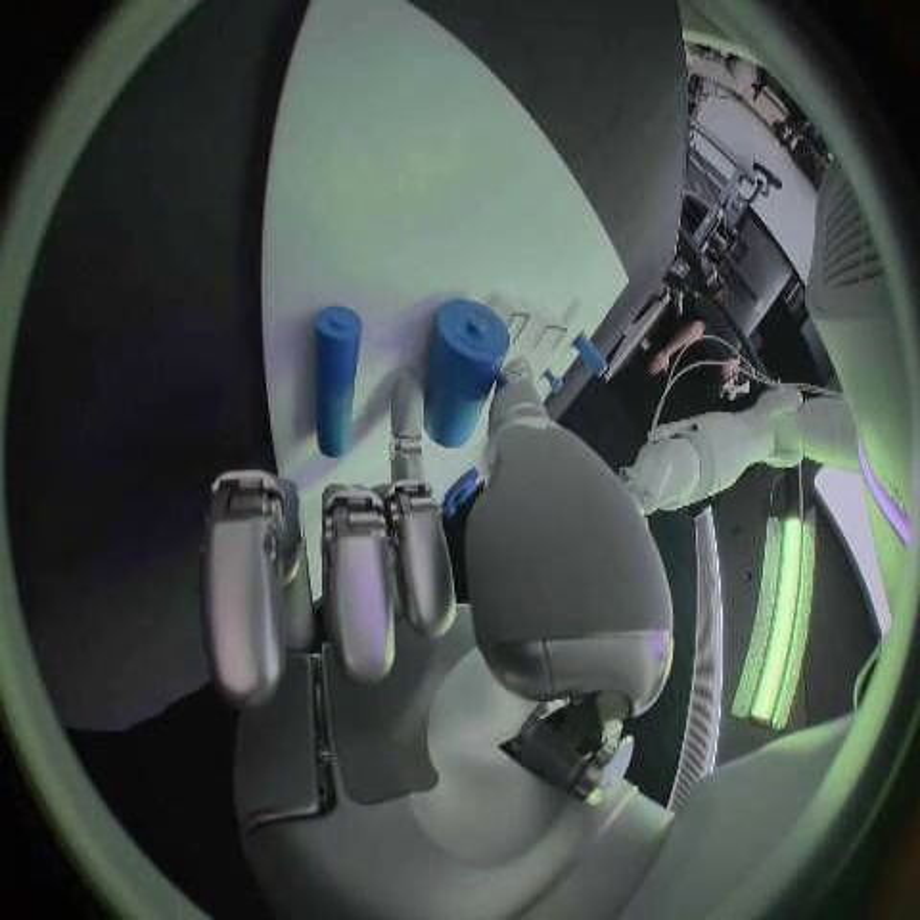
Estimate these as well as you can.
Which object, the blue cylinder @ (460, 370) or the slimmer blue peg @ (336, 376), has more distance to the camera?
the blue cylinder
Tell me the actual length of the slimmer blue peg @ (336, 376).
approx. 4.7 cm
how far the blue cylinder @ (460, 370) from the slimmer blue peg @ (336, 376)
approx. 5.4 cm
